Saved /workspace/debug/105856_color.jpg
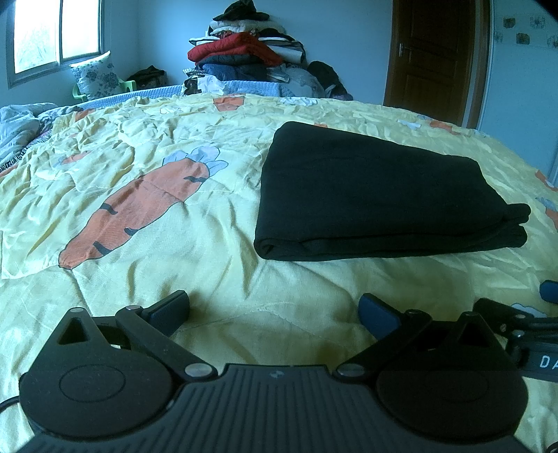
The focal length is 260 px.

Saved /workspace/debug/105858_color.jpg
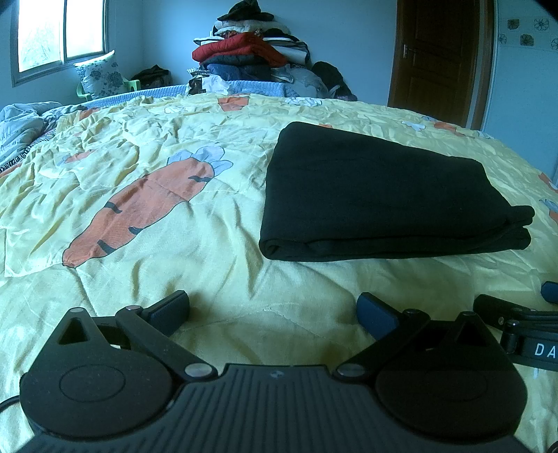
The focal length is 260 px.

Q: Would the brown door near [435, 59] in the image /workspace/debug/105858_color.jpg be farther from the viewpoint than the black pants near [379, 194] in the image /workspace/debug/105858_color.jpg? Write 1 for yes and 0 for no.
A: 1
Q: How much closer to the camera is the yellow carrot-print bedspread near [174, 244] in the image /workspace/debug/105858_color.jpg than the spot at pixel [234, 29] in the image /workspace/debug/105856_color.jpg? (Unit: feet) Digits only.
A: 4.7
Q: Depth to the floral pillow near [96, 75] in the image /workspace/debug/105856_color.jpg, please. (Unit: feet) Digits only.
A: 5.0
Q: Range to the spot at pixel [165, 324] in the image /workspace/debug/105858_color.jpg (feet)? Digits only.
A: 0.4
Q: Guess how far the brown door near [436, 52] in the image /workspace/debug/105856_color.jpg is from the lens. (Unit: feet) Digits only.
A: 5.5
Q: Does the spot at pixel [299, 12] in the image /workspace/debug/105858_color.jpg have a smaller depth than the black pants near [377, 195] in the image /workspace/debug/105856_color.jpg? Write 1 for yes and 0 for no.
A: 0
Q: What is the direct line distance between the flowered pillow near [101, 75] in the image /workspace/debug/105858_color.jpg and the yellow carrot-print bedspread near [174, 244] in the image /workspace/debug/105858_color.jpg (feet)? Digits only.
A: 7.9
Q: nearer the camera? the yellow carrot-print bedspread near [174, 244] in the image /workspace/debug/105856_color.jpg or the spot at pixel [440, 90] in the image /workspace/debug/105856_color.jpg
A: yellow carrot-print bedspread near [174, 244] in the image /workspace/debug/105856_color.jpg
